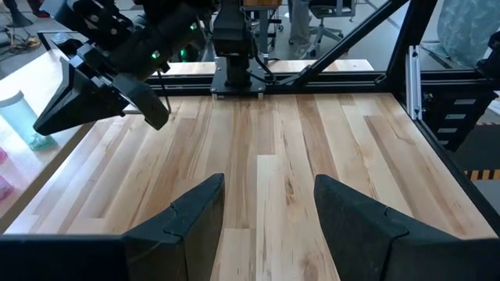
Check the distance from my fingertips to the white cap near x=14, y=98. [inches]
~10.4 in.
